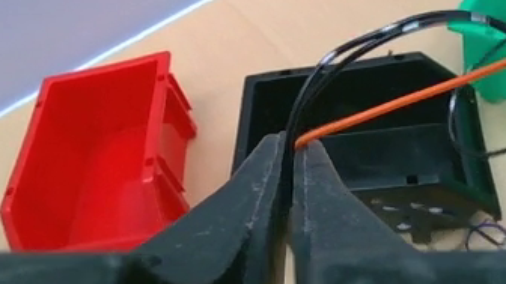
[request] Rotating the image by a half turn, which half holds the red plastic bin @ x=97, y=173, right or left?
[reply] right
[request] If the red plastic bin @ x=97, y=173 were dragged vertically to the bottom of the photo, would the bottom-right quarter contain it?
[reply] no
